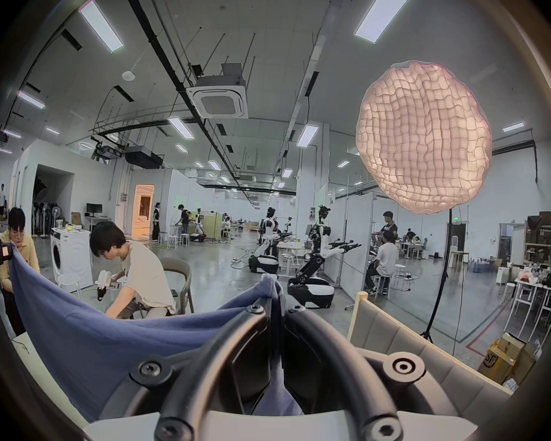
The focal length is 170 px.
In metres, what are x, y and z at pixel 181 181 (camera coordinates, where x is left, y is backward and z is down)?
(3.953, -6.536, -1.615)

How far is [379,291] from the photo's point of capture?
2.897 m

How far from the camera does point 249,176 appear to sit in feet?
24.818

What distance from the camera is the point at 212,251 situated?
18.490ft

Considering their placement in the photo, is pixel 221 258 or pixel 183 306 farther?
pixel 221 258

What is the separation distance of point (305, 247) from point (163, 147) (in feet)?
22.607

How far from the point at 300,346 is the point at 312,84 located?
5233 millimetres

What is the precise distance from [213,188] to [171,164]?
2350 mm

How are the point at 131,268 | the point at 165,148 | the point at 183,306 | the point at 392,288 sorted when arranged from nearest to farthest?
the point at 131,268 → the point at 183,306 → the point at 392,288 → the point at 165,148

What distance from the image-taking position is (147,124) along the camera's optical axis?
3681 mm

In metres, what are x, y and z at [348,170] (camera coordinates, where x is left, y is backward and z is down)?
(-3.130, -6.906, -2.155)

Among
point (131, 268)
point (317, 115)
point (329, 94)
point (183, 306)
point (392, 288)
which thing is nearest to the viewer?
point (131, 268)

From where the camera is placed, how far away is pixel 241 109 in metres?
2.820

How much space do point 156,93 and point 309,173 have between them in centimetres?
590.1

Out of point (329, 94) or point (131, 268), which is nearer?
point (131, 268)

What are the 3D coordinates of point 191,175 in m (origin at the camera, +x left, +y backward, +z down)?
(3.734, -7.075, -2.021)

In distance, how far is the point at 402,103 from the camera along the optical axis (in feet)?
1.964

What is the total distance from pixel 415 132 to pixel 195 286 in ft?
11.316

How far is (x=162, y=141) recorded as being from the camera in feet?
19.111

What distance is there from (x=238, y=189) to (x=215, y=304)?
18.643ft

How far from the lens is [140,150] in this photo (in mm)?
4689

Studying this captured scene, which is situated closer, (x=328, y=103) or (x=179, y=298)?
(x=179, y=298)

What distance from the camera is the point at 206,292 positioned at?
2621 millimetres
